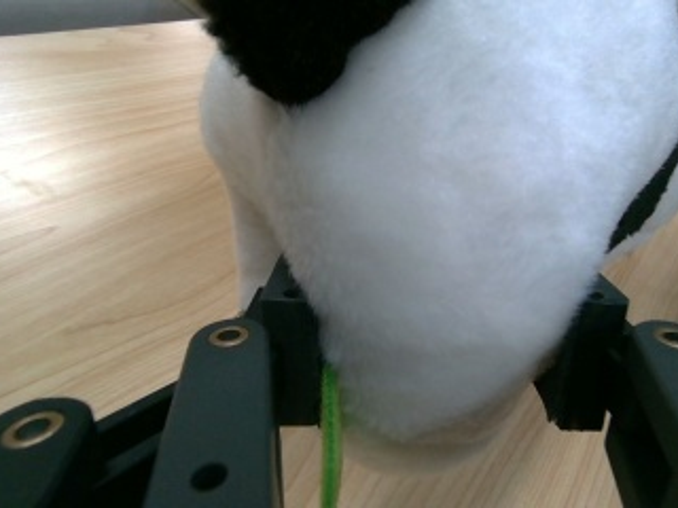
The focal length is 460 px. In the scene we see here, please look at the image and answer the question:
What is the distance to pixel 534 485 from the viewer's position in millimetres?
195

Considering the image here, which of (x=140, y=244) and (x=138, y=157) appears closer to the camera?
(x=140, y=244)

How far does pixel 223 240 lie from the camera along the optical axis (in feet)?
0.827

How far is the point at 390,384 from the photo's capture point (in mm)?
79

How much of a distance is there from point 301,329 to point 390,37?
4.9 cm

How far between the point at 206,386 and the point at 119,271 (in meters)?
0.180

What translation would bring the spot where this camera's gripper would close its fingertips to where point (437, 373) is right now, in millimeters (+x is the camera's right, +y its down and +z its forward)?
(-2, 18, -35)

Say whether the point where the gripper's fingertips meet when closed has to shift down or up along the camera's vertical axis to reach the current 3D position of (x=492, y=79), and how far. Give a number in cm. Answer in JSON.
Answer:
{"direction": "up", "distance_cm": 2.9}

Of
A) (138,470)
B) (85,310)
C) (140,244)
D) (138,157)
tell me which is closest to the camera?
(138,470)

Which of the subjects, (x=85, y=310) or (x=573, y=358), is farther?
(x=85, y=310)

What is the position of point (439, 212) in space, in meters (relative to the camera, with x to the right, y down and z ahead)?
(0.015, -0.006, 0.066)

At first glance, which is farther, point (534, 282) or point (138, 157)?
point (138, 157)

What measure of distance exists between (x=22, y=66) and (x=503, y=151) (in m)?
0.358

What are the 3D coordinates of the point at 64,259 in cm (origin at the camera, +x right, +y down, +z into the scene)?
(-12.6, 0.2, 22.1)

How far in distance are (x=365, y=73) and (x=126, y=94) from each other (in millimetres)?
309

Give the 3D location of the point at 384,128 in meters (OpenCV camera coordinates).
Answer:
(0.007, -0.018, 0.066)

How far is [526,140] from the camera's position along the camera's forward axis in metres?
0.064

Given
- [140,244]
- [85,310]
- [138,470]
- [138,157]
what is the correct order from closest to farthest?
[138,470]
[85,310]
[140,244]
[138,157]

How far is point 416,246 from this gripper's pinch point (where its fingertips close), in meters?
0.044

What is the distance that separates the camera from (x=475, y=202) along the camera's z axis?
0.065m

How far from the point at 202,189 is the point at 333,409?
220mm

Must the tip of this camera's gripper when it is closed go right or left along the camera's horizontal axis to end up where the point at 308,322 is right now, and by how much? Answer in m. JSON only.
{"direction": "left", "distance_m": 0.024}

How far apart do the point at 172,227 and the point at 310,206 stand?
19.5 centimetres

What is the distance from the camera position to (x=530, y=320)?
70 millimetres

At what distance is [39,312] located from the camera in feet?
0.658

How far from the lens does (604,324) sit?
0.074 metres

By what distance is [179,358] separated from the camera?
0.200 m
